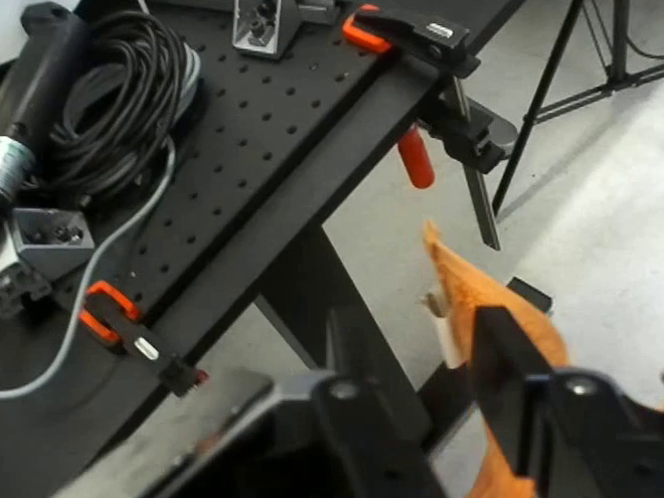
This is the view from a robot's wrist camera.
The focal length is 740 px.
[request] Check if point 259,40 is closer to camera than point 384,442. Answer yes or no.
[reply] No.
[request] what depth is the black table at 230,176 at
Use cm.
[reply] 47.6
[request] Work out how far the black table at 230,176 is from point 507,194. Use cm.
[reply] 90.7
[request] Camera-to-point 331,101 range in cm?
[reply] 48.4
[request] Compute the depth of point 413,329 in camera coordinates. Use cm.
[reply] 127.0
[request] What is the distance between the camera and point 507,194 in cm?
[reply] 130.3
